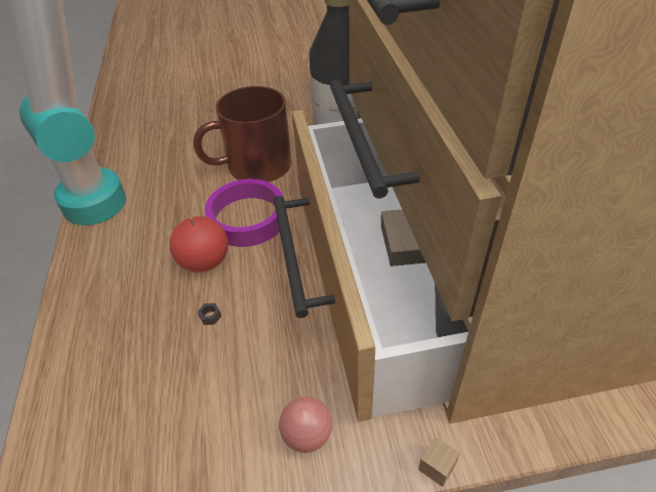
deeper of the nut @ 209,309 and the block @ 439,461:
The nut
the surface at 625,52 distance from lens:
8.2 inches
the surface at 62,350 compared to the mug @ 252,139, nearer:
The surface at 62,350
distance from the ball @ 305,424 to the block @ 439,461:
4.1 inches
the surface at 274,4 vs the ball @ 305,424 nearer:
The ball @ 305,424
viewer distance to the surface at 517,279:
12.0 inches
